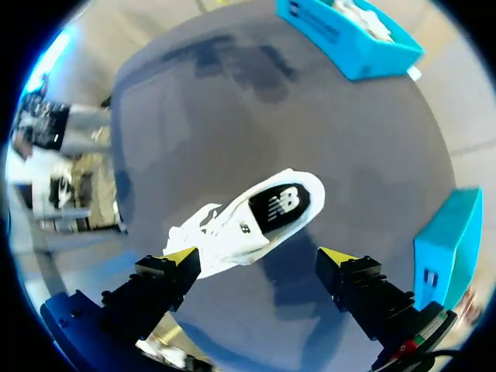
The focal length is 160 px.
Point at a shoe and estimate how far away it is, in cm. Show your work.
Position in the image: (233, 234)
Opposite edges: (234, 199), (260, 257)
Apparent span = √((260 − 234)² + (257 − 199)²) = 64 px
Physical span ≈ 7.5 cm
Distance from the camera = focal length × physical span / apparent span = 160 × 7.5 / 64 = 18.8 cm
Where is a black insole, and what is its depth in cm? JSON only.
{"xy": [276, 207], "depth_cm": 23.8}
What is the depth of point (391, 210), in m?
0.260
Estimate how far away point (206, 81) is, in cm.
29.8
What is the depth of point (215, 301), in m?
0.283
